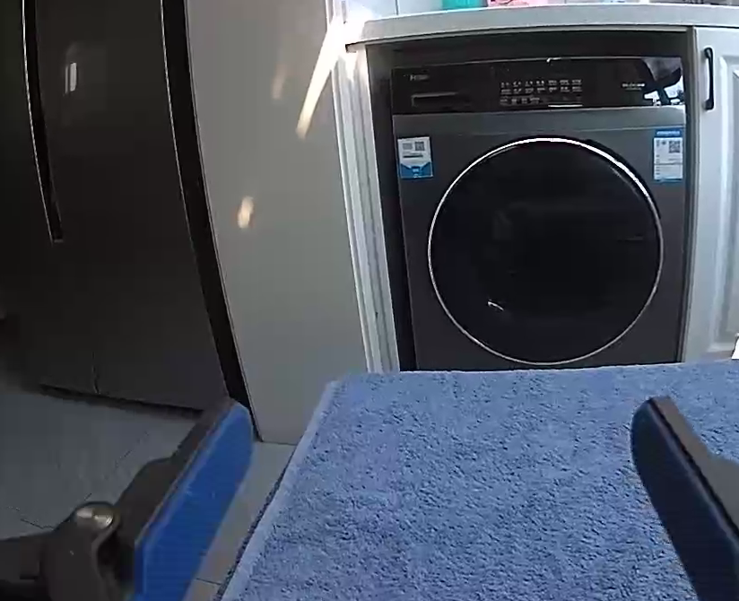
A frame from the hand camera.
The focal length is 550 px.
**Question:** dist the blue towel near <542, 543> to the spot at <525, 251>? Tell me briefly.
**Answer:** ~76.6 centimetres

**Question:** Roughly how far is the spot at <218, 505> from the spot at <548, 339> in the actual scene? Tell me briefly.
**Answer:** Estimated: 110.1 centimetres.

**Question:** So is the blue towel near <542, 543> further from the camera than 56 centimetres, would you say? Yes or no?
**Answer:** no

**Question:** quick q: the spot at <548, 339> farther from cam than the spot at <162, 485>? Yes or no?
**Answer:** yes

